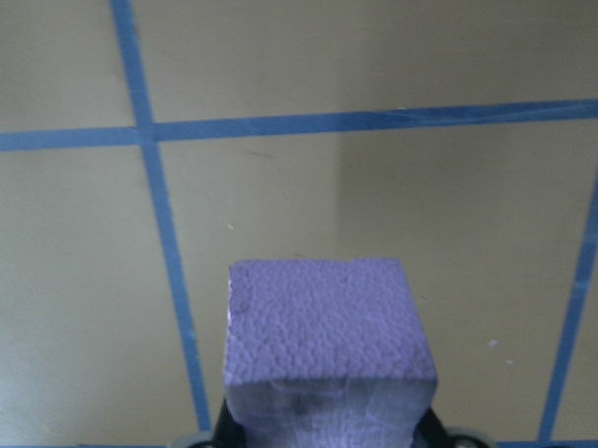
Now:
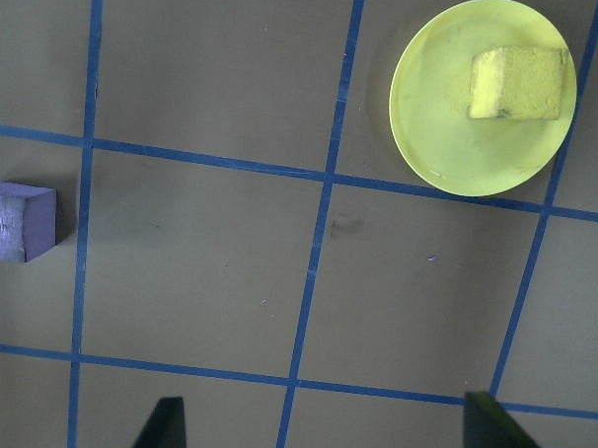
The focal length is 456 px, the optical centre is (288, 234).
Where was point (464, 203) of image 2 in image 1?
out of view
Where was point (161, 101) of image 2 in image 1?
[246, 16]
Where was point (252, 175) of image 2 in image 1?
[449, 132]
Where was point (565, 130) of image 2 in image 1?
out of view
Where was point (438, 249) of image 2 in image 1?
out of view
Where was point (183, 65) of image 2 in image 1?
out of view
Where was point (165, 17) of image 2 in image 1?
out of view
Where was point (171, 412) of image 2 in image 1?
on the gripper
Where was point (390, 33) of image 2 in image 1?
out of view
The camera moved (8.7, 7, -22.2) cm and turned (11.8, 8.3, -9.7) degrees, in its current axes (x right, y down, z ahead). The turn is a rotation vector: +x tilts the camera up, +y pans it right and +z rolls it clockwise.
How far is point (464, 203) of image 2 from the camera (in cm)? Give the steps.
In image 1: out of view, so can't triangulate
Depth by eye ≈ 48.2 cm
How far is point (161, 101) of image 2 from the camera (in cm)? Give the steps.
In image 1: (246, 16)
Lens distortion: small
Corrected for the turn = (246, 16) rotated by (-11.8, -8.3, 9.7) degrees = (212, 110)
Parallax in x = 212 - 161 = 51 px
Pixels from centre = 212 - 288 = -76 px
Depth = (focal length · move right - pixels from centre · move ahead) / parallax = (456 · 8.7 - (-76) · (-22.2)) / 51 = (3967.2 - 1687.2) / 51 = 2280 / 51 = 44.7 cm
